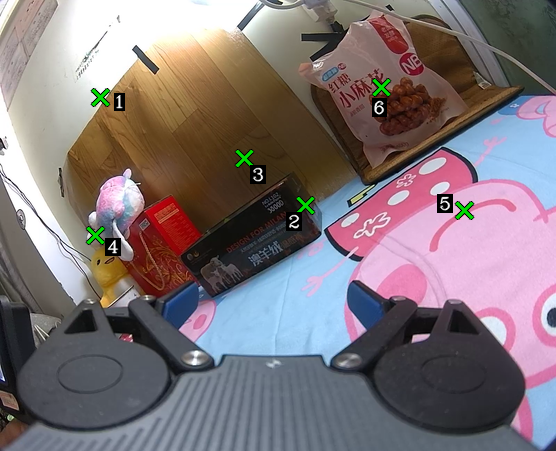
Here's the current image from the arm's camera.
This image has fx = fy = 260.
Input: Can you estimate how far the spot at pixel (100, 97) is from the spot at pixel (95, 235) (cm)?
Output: Around 38.3 centimeters.
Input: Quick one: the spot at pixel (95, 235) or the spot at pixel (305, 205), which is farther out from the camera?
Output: It would be the spot at pixel (95, 235).
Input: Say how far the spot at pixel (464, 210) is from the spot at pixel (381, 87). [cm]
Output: Approximately 28.6 centimeters.
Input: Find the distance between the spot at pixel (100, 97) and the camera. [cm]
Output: I'd estimate 54.8 centimeters.
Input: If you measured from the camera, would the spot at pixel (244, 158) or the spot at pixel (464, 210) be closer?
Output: That's the spot at pixel (464, 210).
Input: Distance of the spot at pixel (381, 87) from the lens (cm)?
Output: It's 35.7 centimeters away.
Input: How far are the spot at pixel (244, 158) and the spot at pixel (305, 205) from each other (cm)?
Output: About 24.0 centimeters apart.
